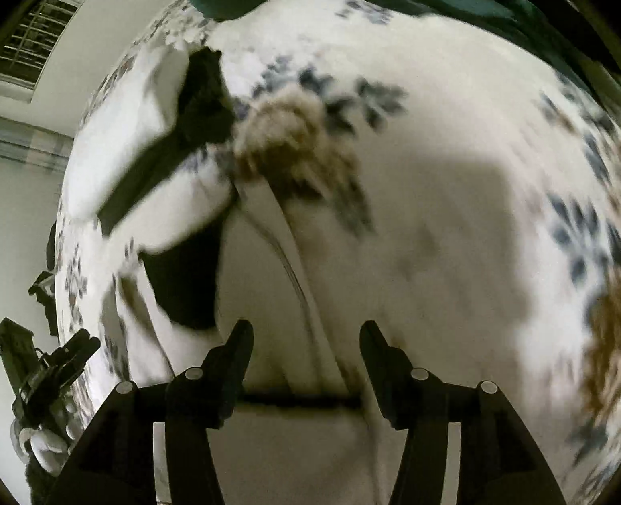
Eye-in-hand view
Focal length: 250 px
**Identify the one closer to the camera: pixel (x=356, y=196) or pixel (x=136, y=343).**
pixel (x=356, y=196)

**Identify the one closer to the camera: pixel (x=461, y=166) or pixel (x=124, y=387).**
pixel (x=124, y=387)

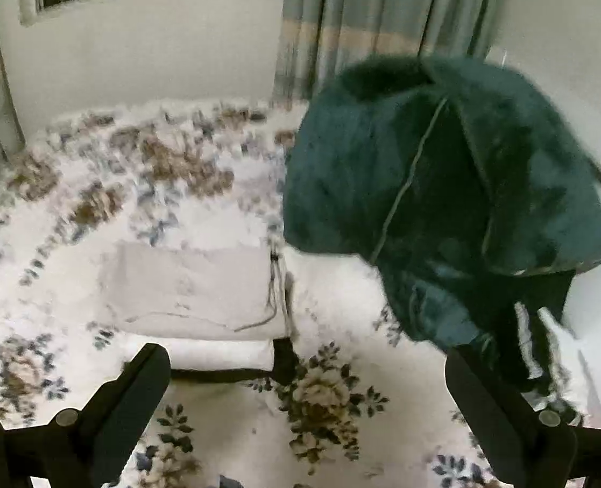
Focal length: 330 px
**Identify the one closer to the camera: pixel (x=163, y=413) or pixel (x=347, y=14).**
pixel (x=163, y=413)

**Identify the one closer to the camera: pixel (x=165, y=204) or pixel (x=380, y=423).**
pixel (x=380, y=423)

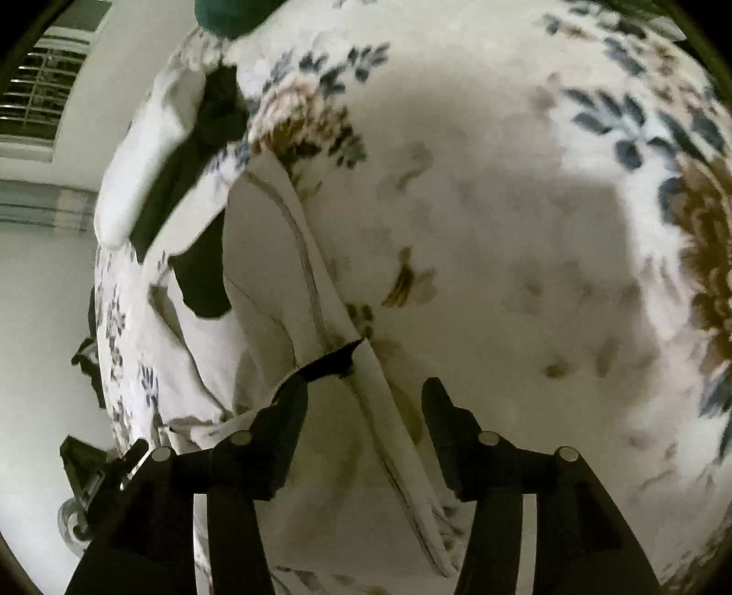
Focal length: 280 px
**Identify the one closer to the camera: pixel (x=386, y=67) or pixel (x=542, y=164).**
pixel (x=542, y=164)

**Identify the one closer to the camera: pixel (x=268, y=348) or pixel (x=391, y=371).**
pixel (x=391, y=371)

